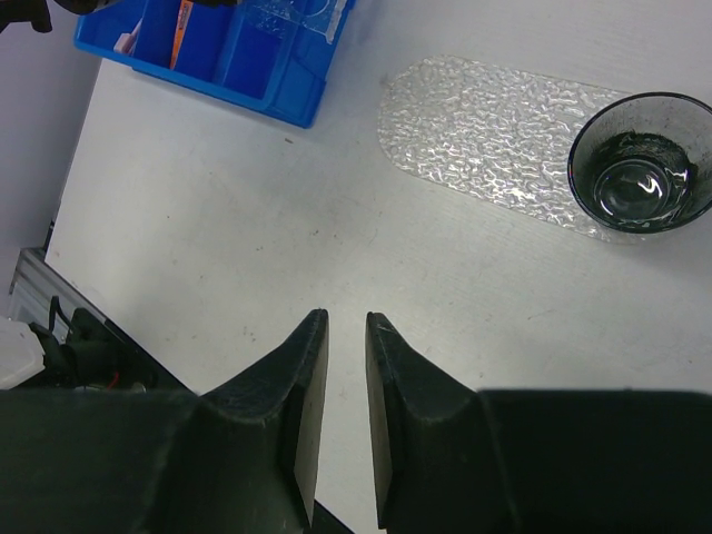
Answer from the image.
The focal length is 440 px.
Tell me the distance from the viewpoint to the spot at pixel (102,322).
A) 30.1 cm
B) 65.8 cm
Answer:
B)
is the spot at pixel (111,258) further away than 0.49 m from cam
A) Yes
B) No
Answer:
A)
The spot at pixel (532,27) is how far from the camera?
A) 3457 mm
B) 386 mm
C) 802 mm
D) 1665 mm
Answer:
B)
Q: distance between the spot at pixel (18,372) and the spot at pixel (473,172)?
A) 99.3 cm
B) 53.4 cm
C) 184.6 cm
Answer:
B)
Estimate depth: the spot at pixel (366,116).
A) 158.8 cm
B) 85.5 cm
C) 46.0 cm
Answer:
C)
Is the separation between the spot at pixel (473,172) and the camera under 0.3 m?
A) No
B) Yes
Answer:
A)
